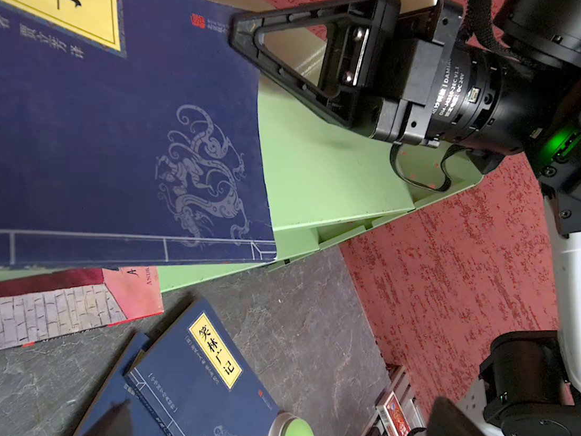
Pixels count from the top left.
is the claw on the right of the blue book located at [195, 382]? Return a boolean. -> true
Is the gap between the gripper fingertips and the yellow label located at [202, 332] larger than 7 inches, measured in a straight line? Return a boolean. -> true
